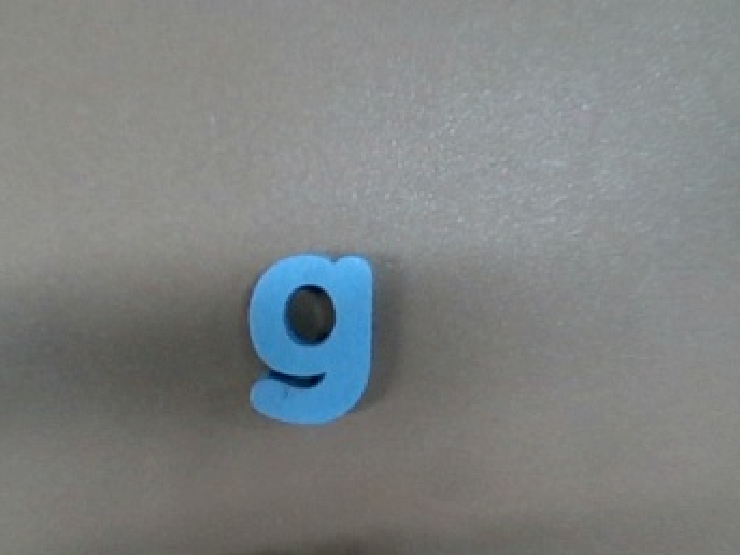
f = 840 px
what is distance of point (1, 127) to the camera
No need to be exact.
0.16 m.
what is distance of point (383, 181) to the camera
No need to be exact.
0.16 m.
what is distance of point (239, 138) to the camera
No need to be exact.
0.16 m.
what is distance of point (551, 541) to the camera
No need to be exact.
0.16 m.
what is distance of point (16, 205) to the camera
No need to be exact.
0.16 m.
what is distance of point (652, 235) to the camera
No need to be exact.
0.16 m.
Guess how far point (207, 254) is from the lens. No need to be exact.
0.16 m.
